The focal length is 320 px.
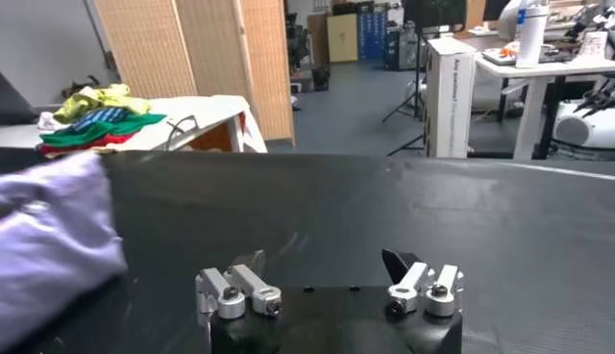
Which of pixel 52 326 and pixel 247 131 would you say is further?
pixel 247 131

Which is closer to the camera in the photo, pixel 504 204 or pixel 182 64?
pixel 504 204

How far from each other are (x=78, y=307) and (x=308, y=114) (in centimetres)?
361.9

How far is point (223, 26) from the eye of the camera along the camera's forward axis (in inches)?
81.51

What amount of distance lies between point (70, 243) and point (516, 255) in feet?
1.477

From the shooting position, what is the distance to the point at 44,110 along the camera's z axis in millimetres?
1397

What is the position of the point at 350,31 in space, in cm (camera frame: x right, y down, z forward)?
(89.4, -326.9, 684.8)

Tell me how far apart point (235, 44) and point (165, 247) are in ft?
6.496

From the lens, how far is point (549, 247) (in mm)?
332

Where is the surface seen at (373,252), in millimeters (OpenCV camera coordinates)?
(73, 80, 357)

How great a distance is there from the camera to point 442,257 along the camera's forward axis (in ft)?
1.105

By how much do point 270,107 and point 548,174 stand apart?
241.0cm

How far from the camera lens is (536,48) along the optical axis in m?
1.066

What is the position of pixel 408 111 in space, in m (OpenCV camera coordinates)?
(1.110, -0.785, 3.511)

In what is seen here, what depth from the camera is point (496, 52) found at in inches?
51.72

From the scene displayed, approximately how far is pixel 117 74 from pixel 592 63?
14.238 feet

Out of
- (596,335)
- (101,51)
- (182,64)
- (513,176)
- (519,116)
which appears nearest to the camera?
(596,335)

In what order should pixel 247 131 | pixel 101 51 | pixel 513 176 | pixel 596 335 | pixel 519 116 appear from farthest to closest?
pixel 101 51
pixel 519 116
pixel 247 131
pixel 513 176
pixel 596 335

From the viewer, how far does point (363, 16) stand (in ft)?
21.956

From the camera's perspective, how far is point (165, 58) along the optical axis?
2248 mm

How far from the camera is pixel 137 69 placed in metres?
2.237

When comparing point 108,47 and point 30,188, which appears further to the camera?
point 108,47

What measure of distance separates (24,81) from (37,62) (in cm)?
24.5
